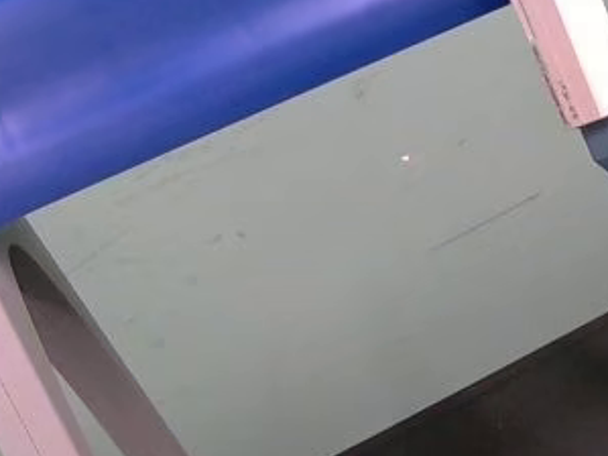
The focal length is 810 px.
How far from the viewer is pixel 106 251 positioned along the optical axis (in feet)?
2.186

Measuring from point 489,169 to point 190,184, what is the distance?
9.74 inches

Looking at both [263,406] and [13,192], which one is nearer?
[13,192]

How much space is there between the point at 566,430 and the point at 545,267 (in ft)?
1.210

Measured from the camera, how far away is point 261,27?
271mm

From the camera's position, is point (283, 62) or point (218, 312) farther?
point (218, 312)

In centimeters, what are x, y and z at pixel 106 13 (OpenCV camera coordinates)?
(-6.3, -6.9, 27.5)

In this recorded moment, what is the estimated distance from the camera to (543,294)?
2.318ft

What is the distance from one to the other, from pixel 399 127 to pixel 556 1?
0.437 metres

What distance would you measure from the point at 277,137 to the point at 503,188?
0.196m

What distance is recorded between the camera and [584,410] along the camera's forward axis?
0.356 metres

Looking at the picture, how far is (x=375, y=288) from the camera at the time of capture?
0.693 metres

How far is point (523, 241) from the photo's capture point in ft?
2.277

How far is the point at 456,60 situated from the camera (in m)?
0.656

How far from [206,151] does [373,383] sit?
9.73 inches

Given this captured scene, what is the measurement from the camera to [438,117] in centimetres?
66.5

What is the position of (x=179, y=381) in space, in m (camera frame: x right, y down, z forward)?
(-0.104, 0.131, 0.696)

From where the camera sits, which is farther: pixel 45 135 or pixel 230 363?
pixel 230 363

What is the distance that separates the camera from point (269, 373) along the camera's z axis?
0.701m

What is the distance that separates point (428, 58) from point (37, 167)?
0.440 meters

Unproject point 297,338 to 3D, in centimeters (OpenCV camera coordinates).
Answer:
(-0.4, 9.6, 69.7)
